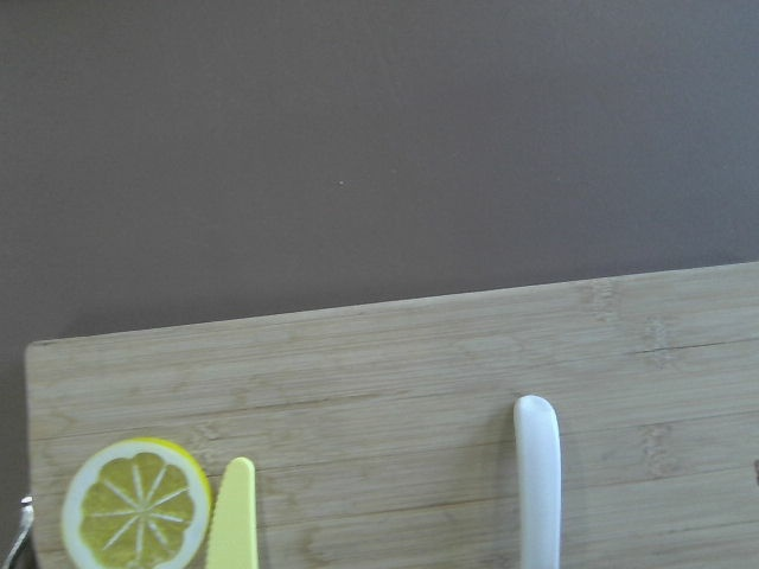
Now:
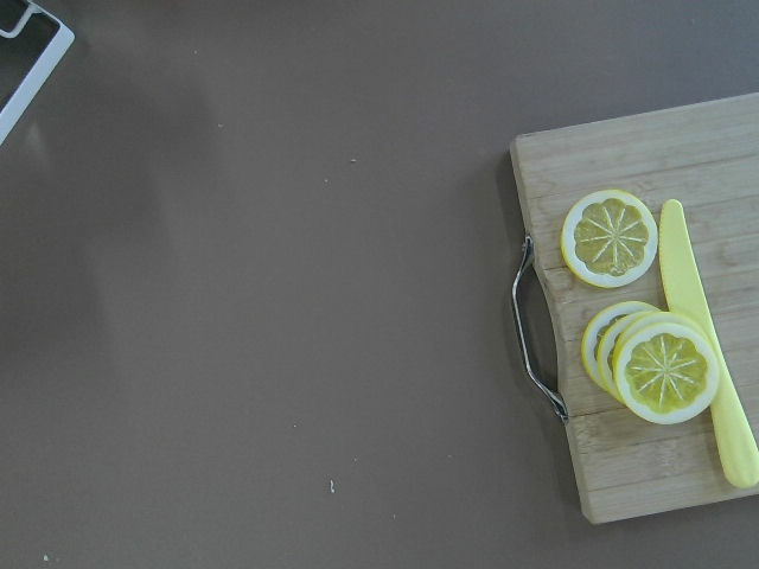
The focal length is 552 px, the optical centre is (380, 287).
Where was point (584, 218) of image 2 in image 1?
[100, 481]
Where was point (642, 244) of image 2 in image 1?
[182, 527]
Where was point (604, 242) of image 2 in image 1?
[125, 520]
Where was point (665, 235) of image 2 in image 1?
[221, 513]
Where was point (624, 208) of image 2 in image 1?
[164, 468]
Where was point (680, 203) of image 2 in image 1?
[251, 464]
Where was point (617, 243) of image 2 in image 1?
[144, 523]
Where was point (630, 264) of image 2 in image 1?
[159, 557]
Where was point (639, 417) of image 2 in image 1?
out of view
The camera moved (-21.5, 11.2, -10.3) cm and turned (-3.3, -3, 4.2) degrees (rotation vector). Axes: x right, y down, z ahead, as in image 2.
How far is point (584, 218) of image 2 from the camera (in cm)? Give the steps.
In image 1: (100, 481)
Lens distortion: small
Without the rotation = (100, 481) rotated by (3.3, 3, -4.2) degrees = (153, 460)
Shift in x = 153 − 584 = -431 px
Pixels from centre = 153 − 380 = -227 px
Depth = (focal length × move right − pixels from centre × move ahead) ÷ shift = (552 × (-21.5) − (-227) × (-10.3)) ÷ (-431) = (-11868 − 2338.1) ÷ (-431) = -14206.1 ÷ (-431) = 33.0 cm
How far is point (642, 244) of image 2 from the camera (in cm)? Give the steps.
In image 1: (182, 527)
Lens distortion: small
Without the rotation = (182, 527) rotated by (3.3, 3, -4.2) degrees = (234, 499)
Shift in x = 234 − 642 = -408 px
Pixels from centre = 234 − 380 = -146 px
Depth = (focal length × move right − pixels from centre × move ahead) ÷ shift = (552 × (-21.5) − (-146) × (-10.3)) ÷ (-408) = (-11868 − 1503.8) ÷ (-408) = -13371.8 ÷ (-408) = 32.8 cm
